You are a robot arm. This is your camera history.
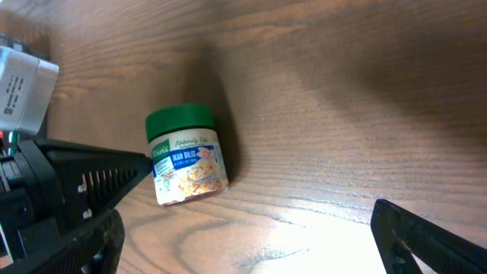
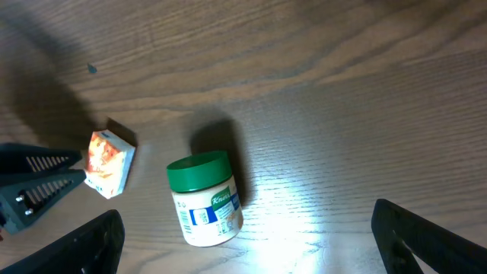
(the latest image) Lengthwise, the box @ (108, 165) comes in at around 7.6cm.
